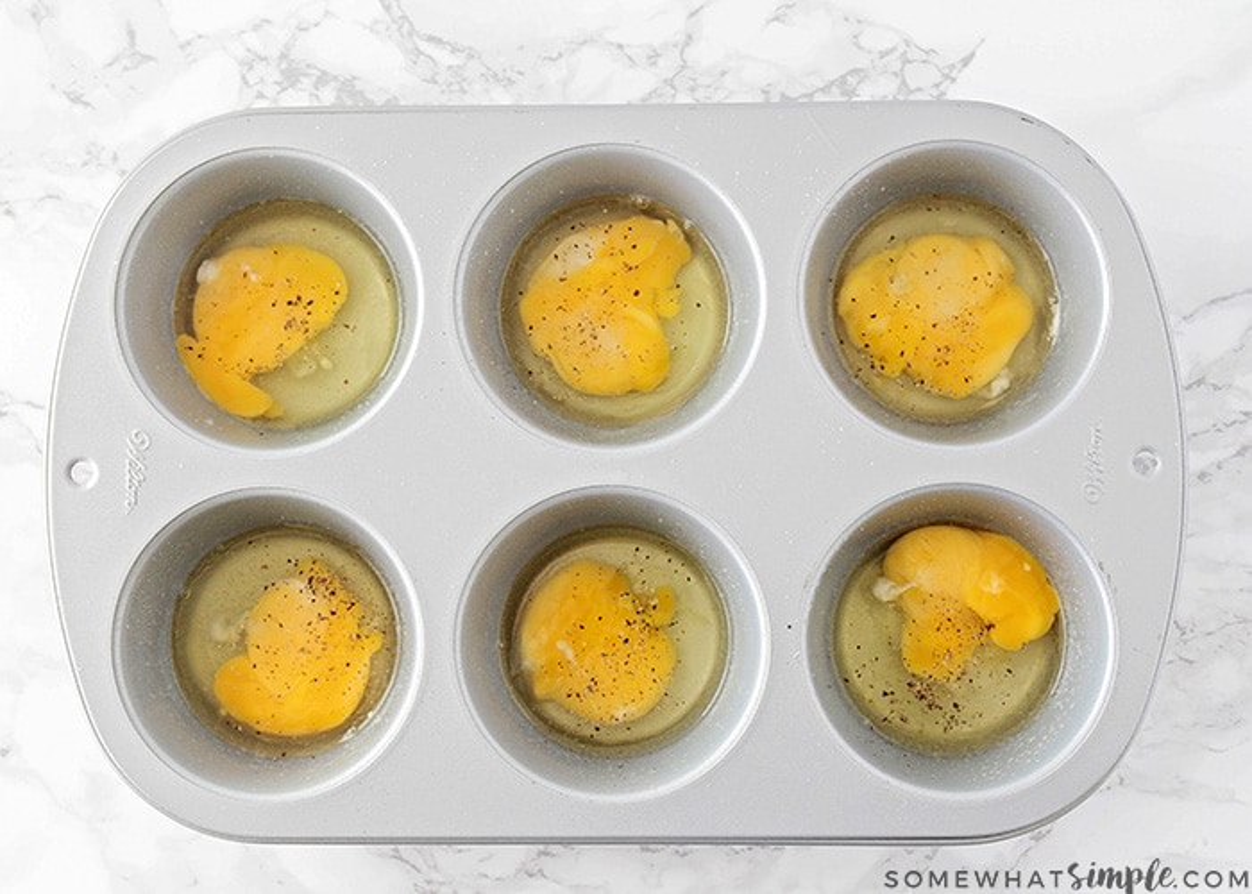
Q1. Distance from the spot at 190,267 to the raw egg @ 948,637? (Unit: inches) Format: JSON
A1. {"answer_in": 10.2}

Q2. distance from camera to the egg yolk @ 938,312? (Unit: inches) Format: JSON
A2. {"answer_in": 23.9}

Q3. is the raw egg @ 948,637 further away than 30 inches from cam
Format: JSON
A3. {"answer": false}

Q4. So is the muffin tin further from the camera than 9.4 inches, would you say? Format: JSON
A4. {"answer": true}

Q5. The muffin tin @ 673,478 from the egg yolk @ 938,312, distance? (Unit: inches) Format: JSON
A5. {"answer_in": 3.9}

